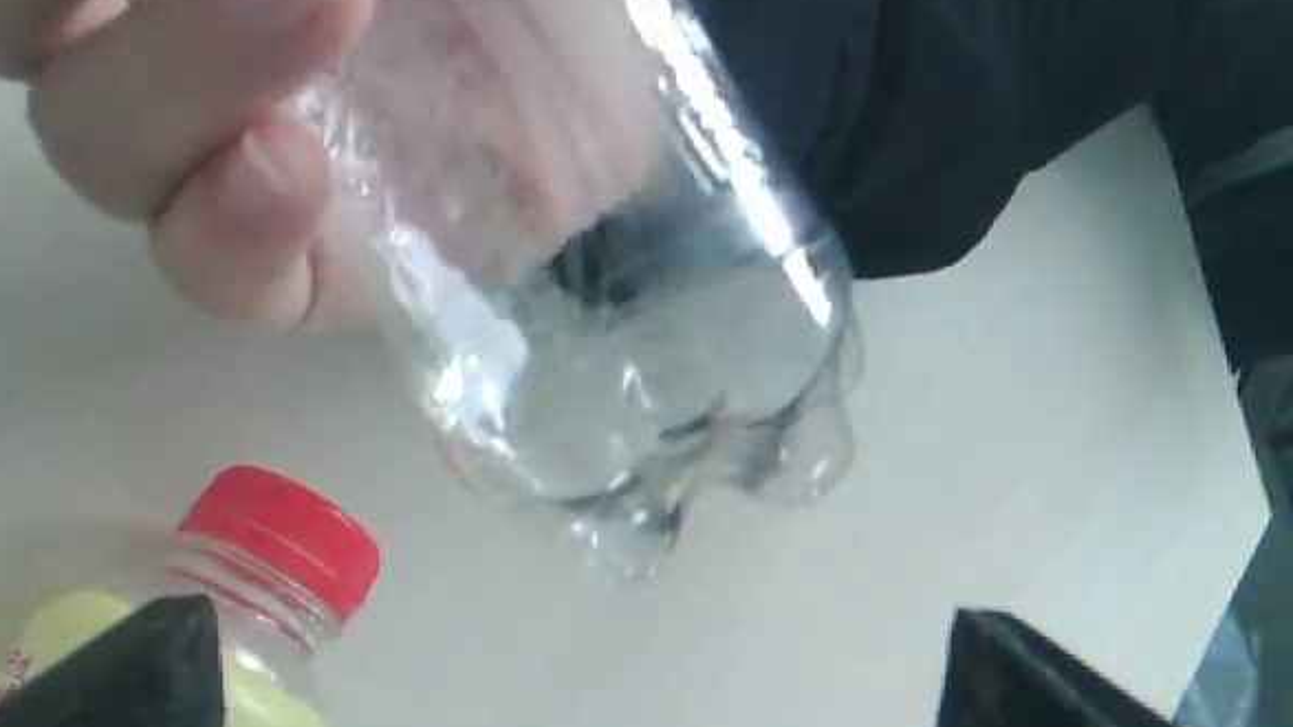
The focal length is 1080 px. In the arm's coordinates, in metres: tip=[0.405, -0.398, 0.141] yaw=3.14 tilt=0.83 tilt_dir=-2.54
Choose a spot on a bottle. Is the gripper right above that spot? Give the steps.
Bottle: pixel (287, 565)
Spot straight below the gripper: (99, 578)
Gap right in the picture ≈ 0.022 m
Gap up in the picture ≈ 0.004 m
Picture right, in the arm's axes = (cos(yaw), sin(yaw)) = (cos(3.14), sin(3.14)) = (-1.000, 0.002)
Picture up, in the arm's axes = (-sin(yaw), cos(yaw)) = (-0.002, -1.000)
Move = gap right × picture right + gap up × picture up = 0.022 × (-1.000, 0.002) + 0.004 × (-0.002, -1.000) = (-0.022, -0.004) m
New position = tip + move = (0.405, -0.398) + (-0.022, -0.004) = (0.383, -0.402) m
Length of the move = √((-0.022)² + (-0.004)²) = 0.022 m
Lined up (within 0.02 m)? 0.022 ≥ 0.02, so no
